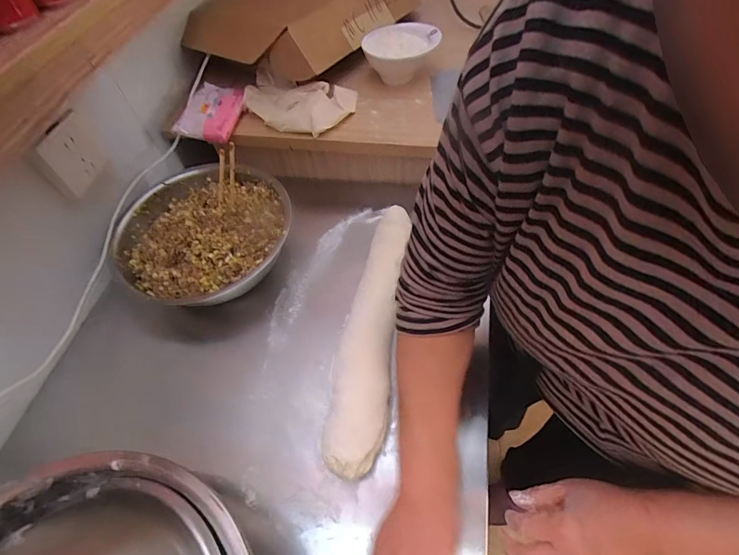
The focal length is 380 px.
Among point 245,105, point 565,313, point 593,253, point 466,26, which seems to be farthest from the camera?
point 466,26

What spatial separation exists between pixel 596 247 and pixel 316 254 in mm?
450

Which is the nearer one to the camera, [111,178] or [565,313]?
[565,313]

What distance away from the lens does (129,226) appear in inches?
23.30

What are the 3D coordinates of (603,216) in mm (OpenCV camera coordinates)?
(132, -35, 215)

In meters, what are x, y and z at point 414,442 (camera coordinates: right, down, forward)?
(0.046, 0.166, 0.383)

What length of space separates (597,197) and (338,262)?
444 mm

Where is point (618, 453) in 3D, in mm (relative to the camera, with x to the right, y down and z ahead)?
(270, 191, 411)

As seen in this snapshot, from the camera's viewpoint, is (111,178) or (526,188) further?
(111,178)

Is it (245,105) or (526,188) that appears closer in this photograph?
(526,188)

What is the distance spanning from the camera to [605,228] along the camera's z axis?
8.54 inches

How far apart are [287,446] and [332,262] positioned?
279mm

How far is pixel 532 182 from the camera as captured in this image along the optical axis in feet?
0.786

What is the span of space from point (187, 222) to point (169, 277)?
88 mm

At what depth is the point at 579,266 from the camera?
24.1 centimetres

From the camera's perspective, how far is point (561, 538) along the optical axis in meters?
0.326

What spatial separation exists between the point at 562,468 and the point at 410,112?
0.713 meters

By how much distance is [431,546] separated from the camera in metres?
0.347

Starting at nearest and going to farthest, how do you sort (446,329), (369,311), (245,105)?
(446,329) < (369,311) < (245,105)

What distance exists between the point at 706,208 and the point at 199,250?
0.535m

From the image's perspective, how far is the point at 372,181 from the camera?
2.335ft

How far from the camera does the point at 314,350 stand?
54.0 cm

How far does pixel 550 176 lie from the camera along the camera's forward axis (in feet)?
0.736
